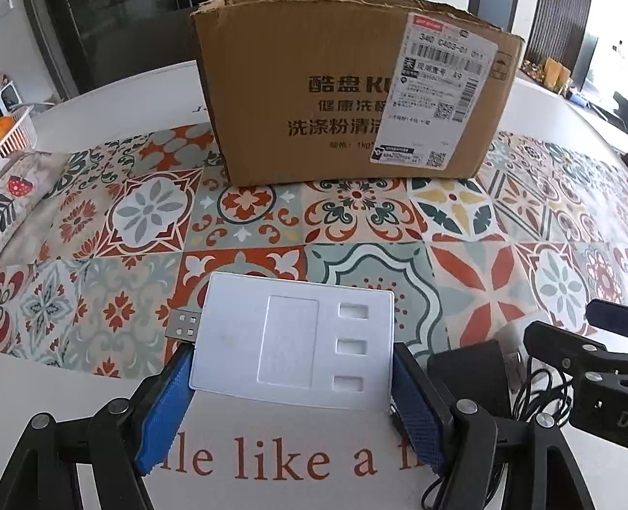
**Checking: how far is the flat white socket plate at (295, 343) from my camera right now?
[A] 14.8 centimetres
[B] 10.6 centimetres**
[B]

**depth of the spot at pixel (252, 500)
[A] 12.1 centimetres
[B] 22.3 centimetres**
[A]

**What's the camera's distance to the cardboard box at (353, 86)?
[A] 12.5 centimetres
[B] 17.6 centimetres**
[B]

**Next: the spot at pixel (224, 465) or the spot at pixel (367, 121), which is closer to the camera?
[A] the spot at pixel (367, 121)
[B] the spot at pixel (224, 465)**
[B]

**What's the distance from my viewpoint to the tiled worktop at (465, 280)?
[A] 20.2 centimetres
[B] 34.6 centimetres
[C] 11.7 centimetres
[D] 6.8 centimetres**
[A]

